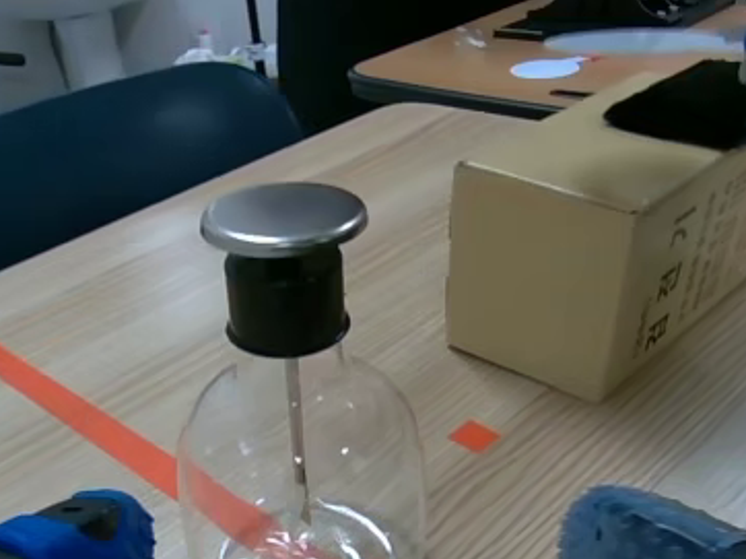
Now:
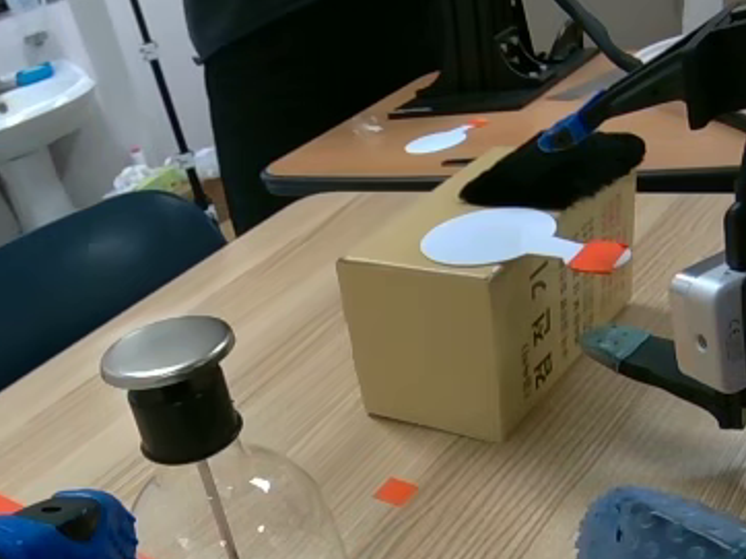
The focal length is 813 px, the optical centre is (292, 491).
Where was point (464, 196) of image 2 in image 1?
[609, 118]
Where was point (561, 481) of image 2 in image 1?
[665, 455]
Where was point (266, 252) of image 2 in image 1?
[346, 155]
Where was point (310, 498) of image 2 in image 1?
[401, 423]
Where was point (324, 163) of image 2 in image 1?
[419, 72]
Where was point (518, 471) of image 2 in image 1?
[614, 437]
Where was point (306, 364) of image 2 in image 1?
[382, 280]
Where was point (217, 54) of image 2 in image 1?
out of view
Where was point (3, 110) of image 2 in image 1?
out of view
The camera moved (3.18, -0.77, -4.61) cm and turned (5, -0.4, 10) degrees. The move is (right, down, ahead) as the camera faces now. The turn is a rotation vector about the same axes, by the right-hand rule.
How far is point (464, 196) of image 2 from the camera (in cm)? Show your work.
In image 1: (609, 118)
Lens distortion: small
Corrected for the turn = (609, 118) rotated by (-5, 0.4, -10) degrees = (542, 152)
Shift in x = 542 - 464 = 78 px
Pixels from centre = 542 - 292 = 250 px
Depth = (focal length * move right - pixels from centre * move ahead) / shift = (813 * 3.18 - 250 * (-4.61)) / 78 = (2585.34 - (-1152.5)) / 78 = 3737.84 / 78 = 47.9 cm
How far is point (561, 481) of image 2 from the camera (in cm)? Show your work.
In image 1: (665, 455)
Lens distortion: small
Corrected for the turn = (665, 455) rotated by (-5, 0.4, -10) degrees = (665, 461)
Shift in x = 665 - 561 = 104 px
Pixels from centre = 665 - 292 = 373 px
Depth = (focal length * move right - pixels from centre * move ahead) / shift = (813 * 3.18 - 373 * (-4.61)) / 104 = (2585.34 - (-1719.53)) / 104 = 4304.87 / 104 = 41.4 cm
